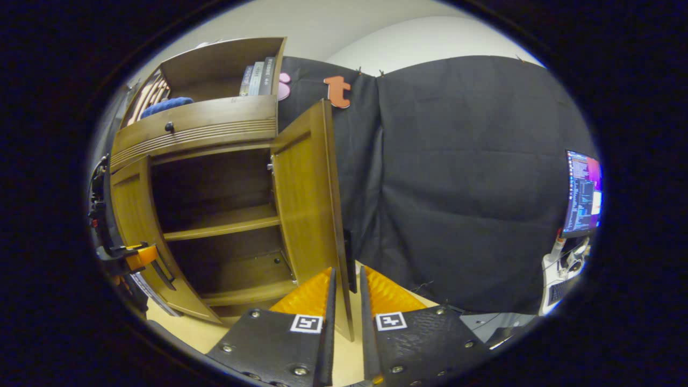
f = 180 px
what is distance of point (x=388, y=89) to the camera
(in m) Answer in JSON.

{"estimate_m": 0.921}

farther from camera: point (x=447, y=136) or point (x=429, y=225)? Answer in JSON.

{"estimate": "point (x=429, y=225)"}

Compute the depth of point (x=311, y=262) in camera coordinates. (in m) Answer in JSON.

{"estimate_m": 0.247}

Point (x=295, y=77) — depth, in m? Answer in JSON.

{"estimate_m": 0.720}

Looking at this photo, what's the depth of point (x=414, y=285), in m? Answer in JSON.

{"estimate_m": 0.920}

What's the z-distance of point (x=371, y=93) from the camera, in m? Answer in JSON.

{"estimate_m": 0.984}

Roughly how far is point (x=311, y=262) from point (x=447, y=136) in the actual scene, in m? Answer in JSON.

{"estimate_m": 0.836}

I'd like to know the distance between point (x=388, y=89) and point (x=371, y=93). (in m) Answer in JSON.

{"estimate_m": 0.129}

